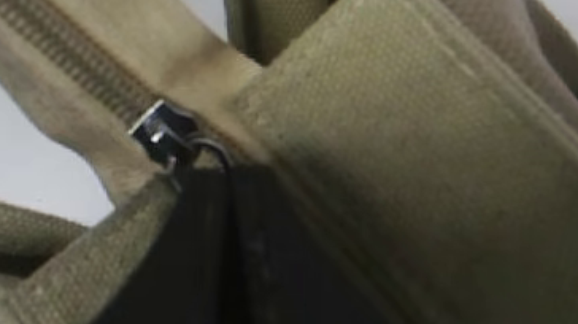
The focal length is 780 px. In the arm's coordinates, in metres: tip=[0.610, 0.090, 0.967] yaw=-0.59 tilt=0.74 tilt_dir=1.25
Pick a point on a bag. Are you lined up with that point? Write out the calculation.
Bag: at (531, 216)
Where the gripper would land, going straight down: (340, 269)
Gap right in the picture ≈ 0.044 m
Gap up in the picture ≈ 0.002 m
Picture right, in the arm's axes = (cos(yaw), sin(yaw)) = (cos(-0.59), sin(-0.59)) = (0.831, -0.556)
Picture up, in the arm's axes = (-sin(yaw), cos(yaw)) = (0.556, 0.831)
Move = gap right × picture right + gap up × picture up = 0.044 × (0.831, -0.556) + 0.002 × (0.556, 0.831) = (0.038, -0.023) m
New position = tip + move = (0.610, 0.090) + (0.038, -0.023) = (0.648, 0.067) m
Distance to move = √(0.038² + (-0.023)²) = 0.044 m
Lined up (within 0.02 m)? 0.044 ≥ 0.02, so no
